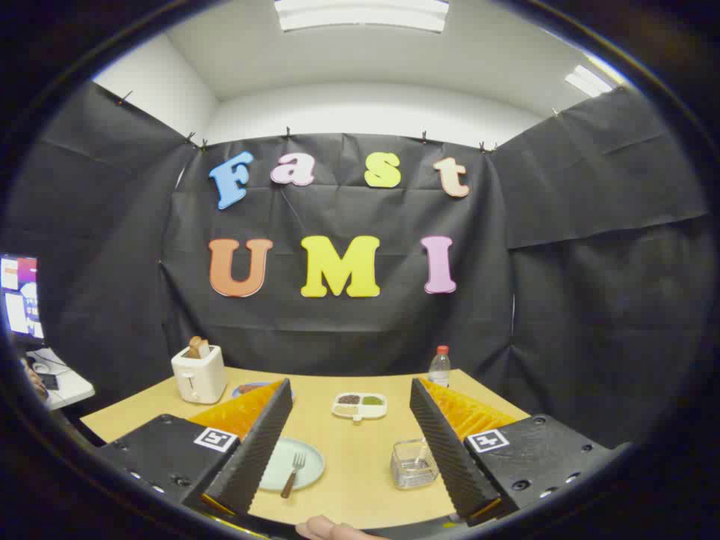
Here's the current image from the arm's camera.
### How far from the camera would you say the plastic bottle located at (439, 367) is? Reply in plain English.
Roughly 59.2 centimetres from the viewpoint.

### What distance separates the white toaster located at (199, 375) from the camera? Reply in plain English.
Estimated at 47.7 centimetres.

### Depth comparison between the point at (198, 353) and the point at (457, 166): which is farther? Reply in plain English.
The point at (457, 166) is more distant.

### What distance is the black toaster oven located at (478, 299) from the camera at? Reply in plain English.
I can't tell, because I don't see any black toaster oven.

